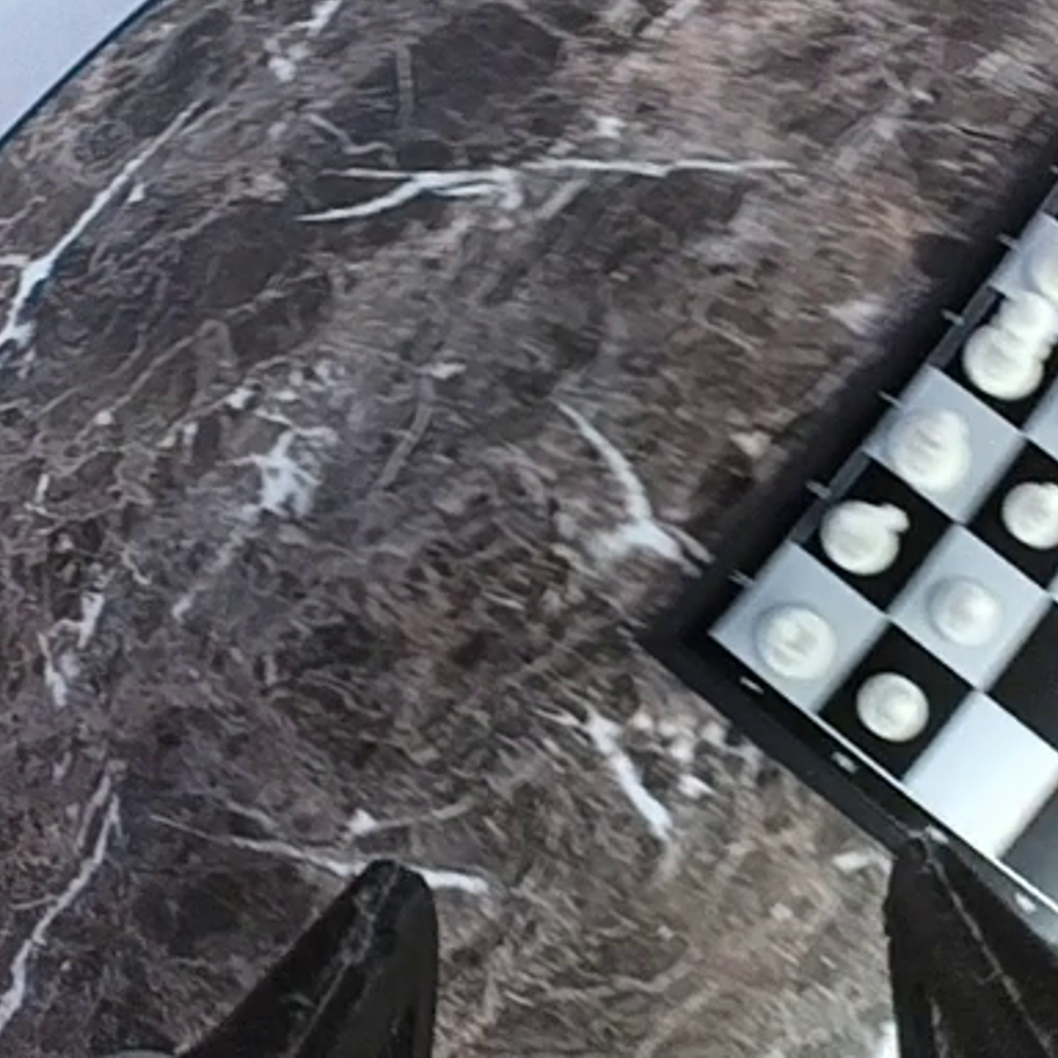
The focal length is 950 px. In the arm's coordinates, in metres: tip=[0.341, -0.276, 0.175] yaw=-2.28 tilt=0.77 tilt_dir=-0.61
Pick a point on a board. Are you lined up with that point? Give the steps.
Board: at (1056, 681)
Spot straight below the gripper: (721, 797)
Gap right in the picture ≈ 0.091 m
Gap up in the picture ≈ 0.025 m
Picture right, in the arm's axes = (cos(yaw), sin(yaw)) = (cos(-2.28), sin(-2.28)) = (-0.651, -0.759)
Picture up, in the arm's axes = (-sin(yaw), cos(yaw)) = (0.759, -0.651)
Move = gap right × picture right + gap up × picture up = 0.091 × (-0.651, -0.759) + 0.025 × (0.759, -0.651) = (-0.040, -0.085) m
Goal = tip + move = (0.341, -0.276) + (-0.040, -0.085) = (0.301, -0.361) m
Distance to move = √((-0.040)² + (-0.085)²) = 0.094 m
Lined up (within 0.02 m)? 0.094 ≥ 0.02, so no
